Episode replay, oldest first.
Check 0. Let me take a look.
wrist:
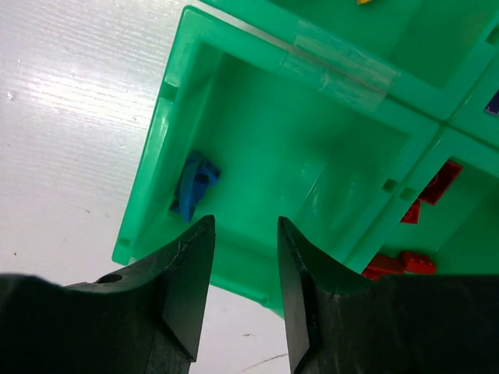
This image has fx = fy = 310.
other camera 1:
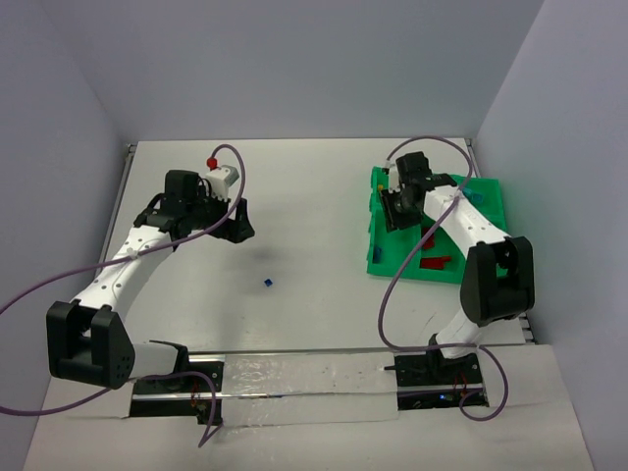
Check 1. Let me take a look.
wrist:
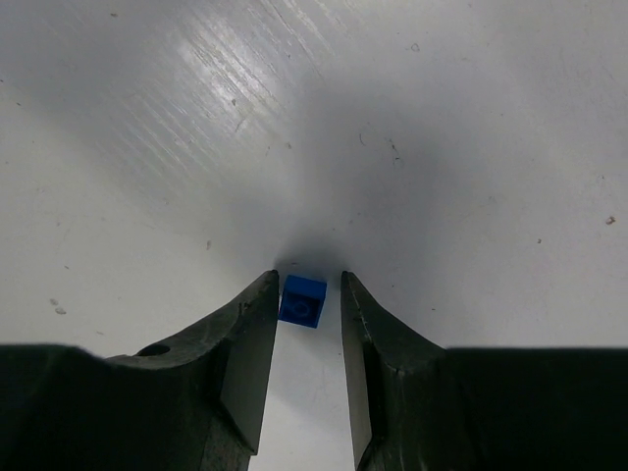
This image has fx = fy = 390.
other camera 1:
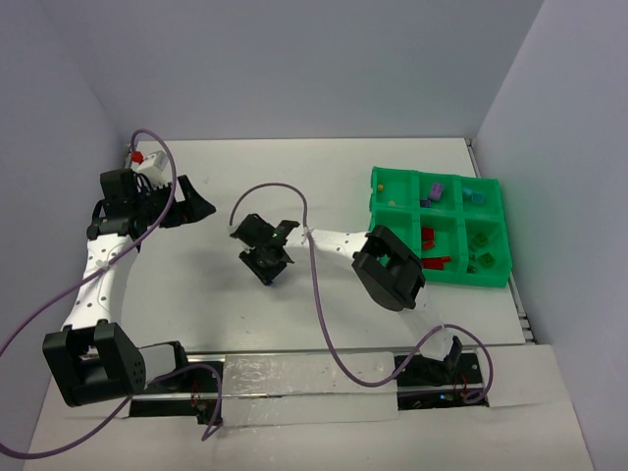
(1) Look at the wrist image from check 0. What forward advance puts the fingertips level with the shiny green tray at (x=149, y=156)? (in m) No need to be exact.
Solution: 0.02 meters
